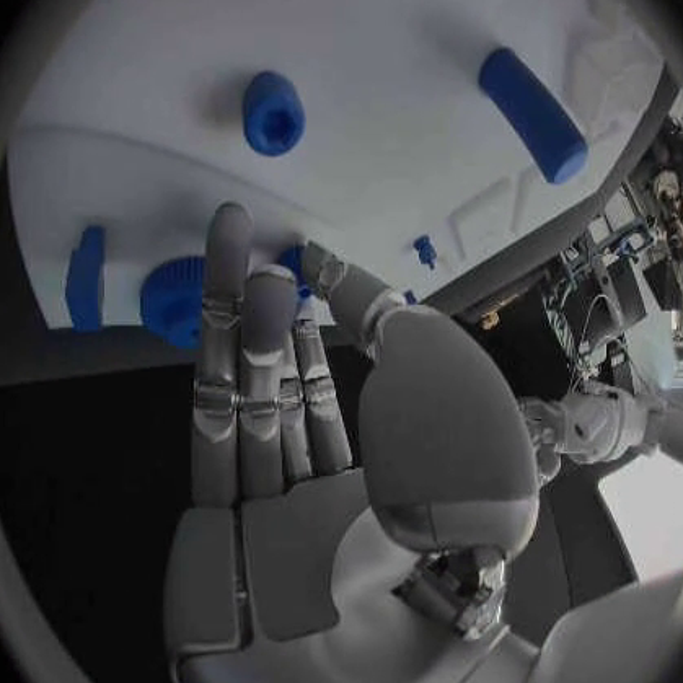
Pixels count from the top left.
(1) How much farther away does the spot at <471, 167> sit than the spot at <237, 189>?
Solution: 0.8 inches.
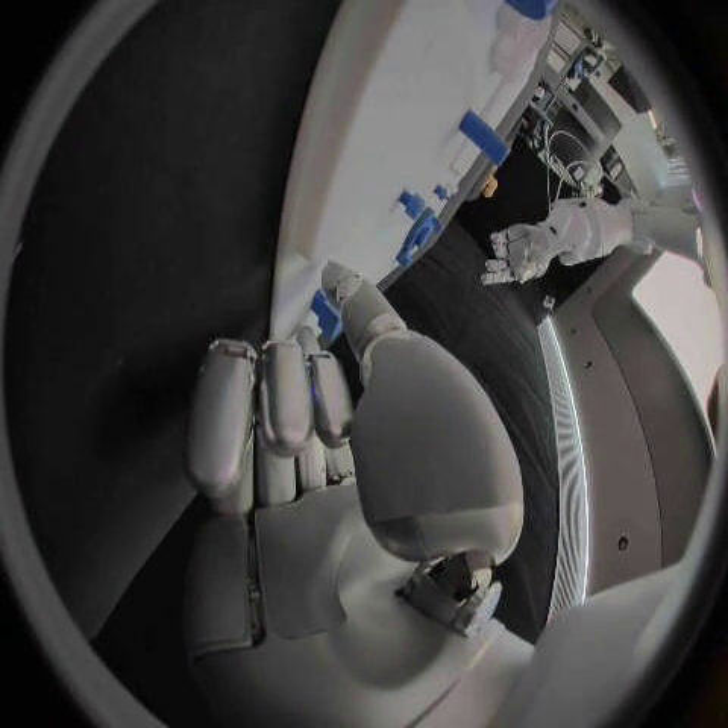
(2) How much farther away does the spot at <520, 329> sit than the spot at <537, 384>?
Solution: 10.8 inches.
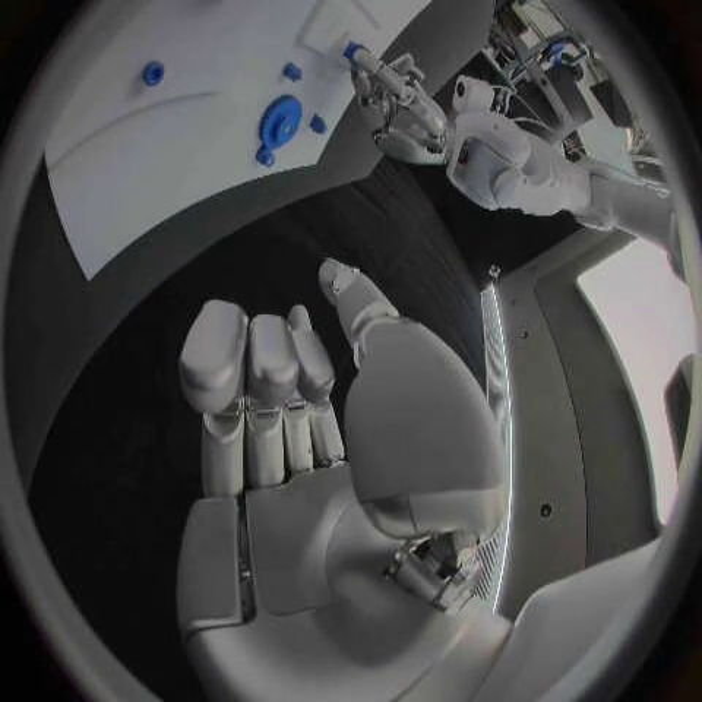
(3) How much farther away does the spot at <465, 214> sit than the spot at <278, 253>?
Solution: 49.5 inches.
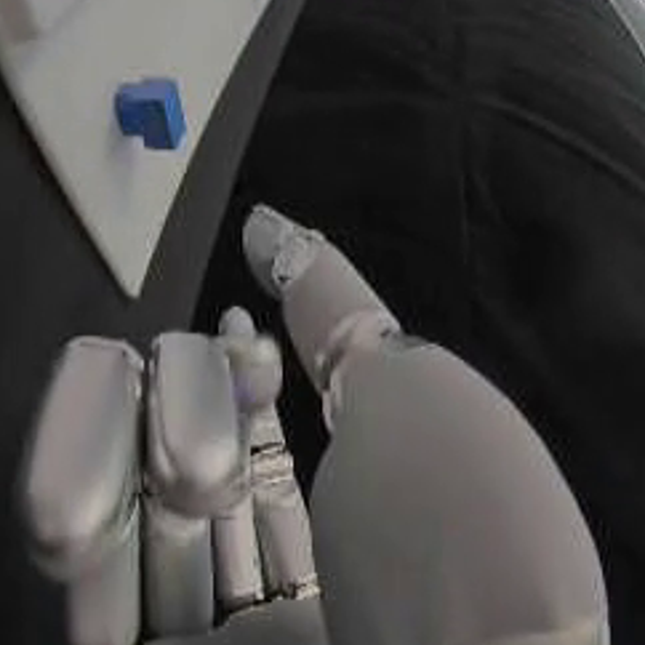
(4) How much farther away does the spot at <345, 126> sit than the spot at <139, 161>?
Solution: 27.7 inches.
